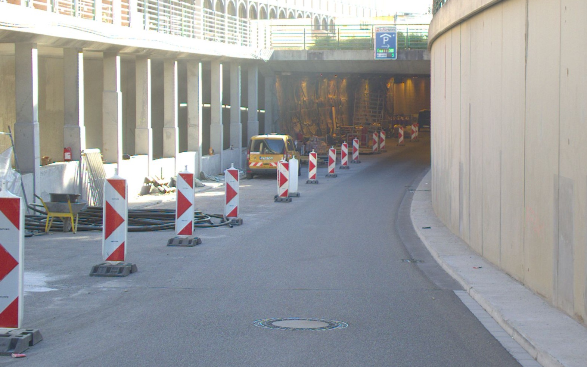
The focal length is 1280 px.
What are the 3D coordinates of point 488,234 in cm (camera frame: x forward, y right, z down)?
(1841, 281, 73)

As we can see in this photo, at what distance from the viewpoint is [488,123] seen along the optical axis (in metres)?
18.4

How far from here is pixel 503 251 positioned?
653 inches

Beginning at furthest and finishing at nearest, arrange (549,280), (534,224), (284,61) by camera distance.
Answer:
(284,61), (534,224), (549,280)

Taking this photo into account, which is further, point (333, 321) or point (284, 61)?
point (284, 61)

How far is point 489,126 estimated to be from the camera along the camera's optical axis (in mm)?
18395

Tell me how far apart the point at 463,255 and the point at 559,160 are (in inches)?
253

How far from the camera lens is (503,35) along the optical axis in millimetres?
16653

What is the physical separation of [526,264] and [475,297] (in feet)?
3.25

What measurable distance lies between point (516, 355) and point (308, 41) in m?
59.6

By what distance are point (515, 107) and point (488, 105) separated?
2970 mm

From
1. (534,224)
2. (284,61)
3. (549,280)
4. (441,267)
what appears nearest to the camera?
(549,280)

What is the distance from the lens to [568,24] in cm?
1180

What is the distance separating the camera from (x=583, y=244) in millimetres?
11186

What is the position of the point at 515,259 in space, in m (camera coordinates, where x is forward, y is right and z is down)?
(15.59, 2.70, 0.92)

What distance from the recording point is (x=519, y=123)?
14967 mm

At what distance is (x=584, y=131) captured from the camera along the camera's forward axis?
36.4 ft

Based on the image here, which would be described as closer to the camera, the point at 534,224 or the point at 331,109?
the point at 534,224

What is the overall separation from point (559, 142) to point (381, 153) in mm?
57479

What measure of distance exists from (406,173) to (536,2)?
4228 centimetres

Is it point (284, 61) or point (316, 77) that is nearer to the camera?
point (284, 61)

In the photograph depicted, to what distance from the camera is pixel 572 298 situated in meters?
11.7

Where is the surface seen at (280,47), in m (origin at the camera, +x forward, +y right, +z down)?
(69.19, -0.70, -7.31)
